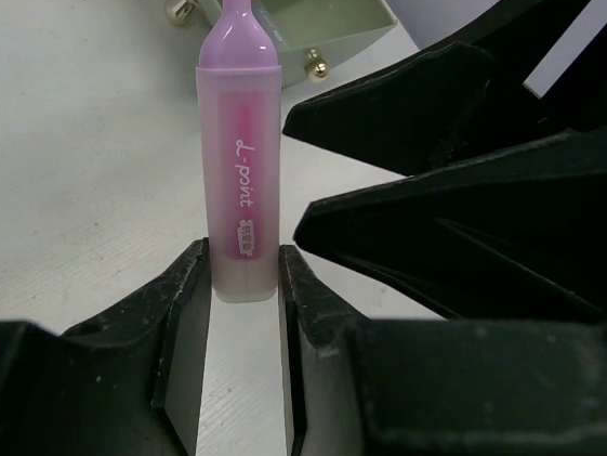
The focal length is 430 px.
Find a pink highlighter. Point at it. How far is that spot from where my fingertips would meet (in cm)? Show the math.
Where the fingertips would meet: pixel (246, 253), depth ≈ 14.9 cm
Pink highlighter: pixel (239, 70), depth ≈ 11.2 cm
Forward = object depth − fingertip depth = 11.2 − 14.9 = -3.7 cm
Right of the fingertips ≈ 0.0 cm
Down from the fingertips ≈ -5.2 cm
Distance = √(forward² + right² + down²) = √((-3.7)² + 0.0² + (-5.2)²) = 6.4 cm
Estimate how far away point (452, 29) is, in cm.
64.1
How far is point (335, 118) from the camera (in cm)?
16.2
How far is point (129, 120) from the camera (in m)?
0.357
